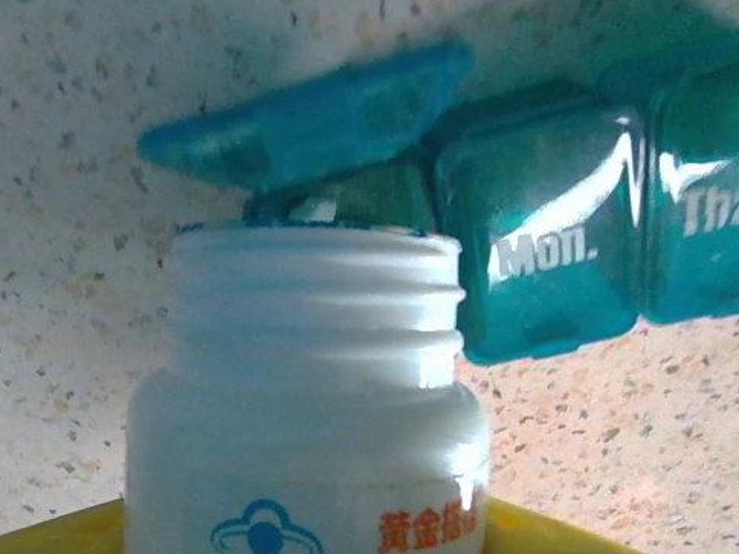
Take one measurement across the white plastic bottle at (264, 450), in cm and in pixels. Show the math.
Physical span: about 3.8 cm
Opposite edges: (127, 450), (487, 450)
Span in pixels = 487 - 127 = 360 px
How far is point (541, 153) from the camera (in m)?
0.084
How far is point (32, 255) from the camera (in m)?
0.116
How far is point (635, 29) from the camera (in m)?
0.094
